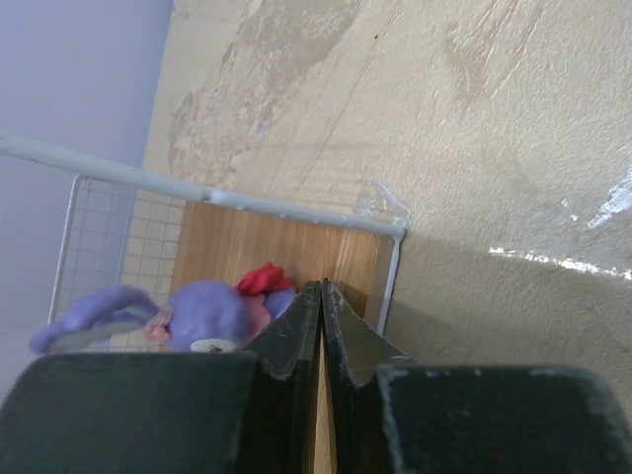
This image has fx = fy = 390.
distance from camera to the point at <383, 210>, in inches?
roughly 6.2in
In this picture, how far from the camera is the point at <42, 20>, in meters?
roughly 0.373m
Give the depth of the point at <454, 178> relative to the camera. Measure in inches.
roughly 5.3in
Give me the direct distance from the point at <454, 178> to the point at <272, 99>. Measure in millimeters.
roughly 142mm
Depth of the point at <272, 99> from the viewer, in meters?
roughly 0.234m
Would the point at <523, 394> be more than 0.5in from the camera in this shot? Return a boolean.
true
